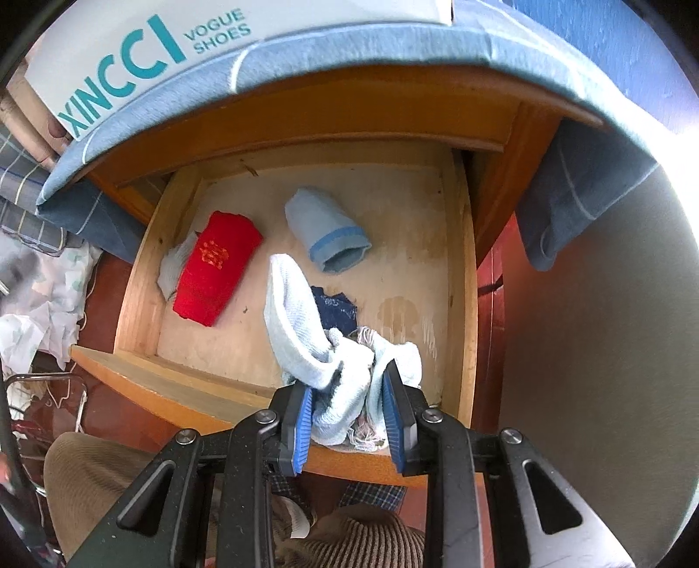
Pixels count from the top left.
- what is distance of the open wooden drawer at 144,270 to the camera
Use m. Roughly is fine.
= 0.26
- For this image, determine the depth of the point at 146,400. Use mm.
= 130
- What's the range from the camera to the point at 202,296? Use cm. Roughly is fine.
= 24
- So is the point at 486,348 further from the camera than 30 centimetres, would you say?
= Yes.
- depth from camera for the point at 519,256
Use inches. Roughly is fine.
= 13
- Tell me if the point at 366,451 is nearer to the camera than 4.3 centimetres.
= No.
